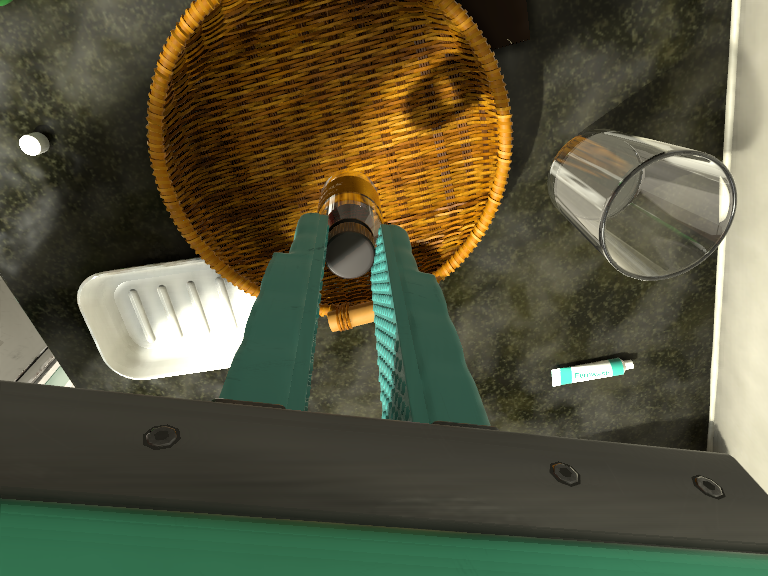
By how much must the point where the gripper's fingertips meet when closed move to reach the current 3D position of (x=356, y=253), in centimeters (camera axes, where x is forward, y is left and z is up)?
(-0.5, -0.3, -0.3)

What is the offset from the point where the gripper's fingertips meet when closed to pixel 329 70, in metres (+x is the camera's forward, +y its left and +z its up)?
(0.100, 0.019, 0.115)

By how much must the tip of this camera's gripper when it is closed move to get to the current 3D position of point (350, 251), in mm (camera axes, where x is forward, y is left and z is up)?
(-6, 0, -2)

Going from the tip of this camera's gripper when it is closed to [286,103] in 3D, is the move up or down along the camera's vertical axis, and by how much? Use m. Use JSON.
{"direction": "up", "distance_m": 0.097}

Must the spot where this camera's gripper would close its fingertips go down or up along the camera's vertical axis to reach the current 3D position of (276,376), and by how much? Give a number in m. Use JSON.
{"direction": "down", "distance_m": 0.035}

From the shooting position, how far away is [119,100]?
1.020ft

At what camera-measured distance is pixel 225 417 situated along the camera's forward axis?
0.074 metres

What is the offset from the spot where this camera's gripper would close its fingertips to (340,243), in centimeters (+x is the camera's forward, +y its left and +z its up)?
(-0.8, 0.3, 0.1)

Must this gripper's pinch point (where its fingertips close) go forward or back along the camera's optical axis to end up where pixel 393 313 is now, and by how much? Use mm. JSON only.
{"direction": "back", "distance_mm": 68}

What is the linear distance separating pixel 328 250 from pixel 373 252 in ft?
0.059

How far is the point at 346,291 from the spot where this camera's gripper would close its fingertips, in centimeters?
15.0

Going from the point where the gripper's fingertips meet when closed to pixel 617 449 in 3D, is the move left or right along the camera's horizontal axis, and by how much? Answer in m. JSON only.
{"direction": "right", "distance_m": 0.052}

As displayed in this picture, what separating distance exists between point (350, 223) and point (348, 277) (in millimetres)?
22

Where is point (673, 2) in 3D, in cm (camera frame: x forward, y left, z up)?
(30.6, -17.5, 17.3)

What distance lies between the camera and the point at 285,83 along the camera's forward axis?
30.9 cm

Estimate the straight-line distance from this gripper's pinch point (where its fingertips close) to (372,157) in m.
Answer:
0.143

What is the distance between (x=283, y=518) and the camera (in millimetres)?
62

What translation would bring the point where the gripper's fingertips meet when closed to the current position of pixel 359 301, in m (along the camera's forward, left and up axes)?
(0.135, 0.003, -0.026)

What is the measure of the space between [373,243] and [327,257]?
0.76 inches

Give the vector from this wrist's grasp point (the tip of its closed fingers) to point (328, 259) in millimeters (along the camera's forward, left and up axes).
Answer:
(-5, 8, -6)
